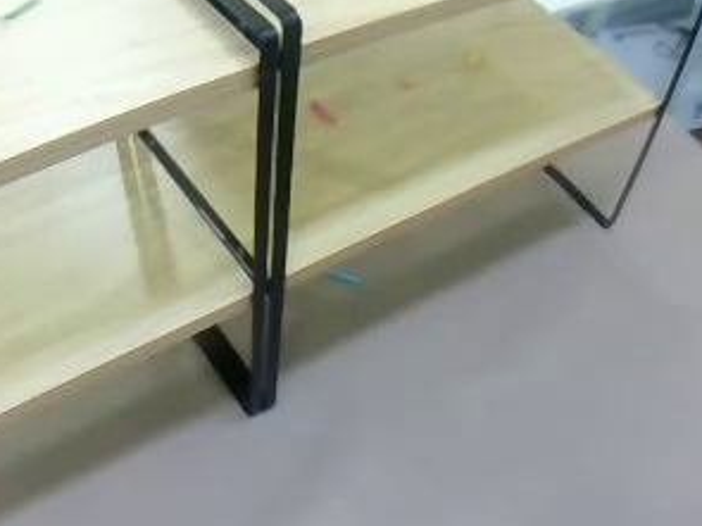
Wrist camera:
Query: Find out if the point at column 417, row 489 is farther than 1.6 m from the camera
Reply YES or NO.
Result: NO
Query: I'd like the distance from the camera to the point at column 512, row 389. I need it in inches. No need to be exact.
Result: 28 in.
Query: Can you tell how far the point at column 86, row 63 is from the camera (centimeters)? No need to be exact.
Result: Somewhere near 40 cm.
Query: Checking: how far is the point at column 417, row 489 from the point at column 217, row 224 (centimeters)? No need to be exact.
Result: Straight line: 25 cm.
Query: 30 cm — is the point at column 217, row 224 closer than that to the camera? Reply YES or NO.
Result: NO
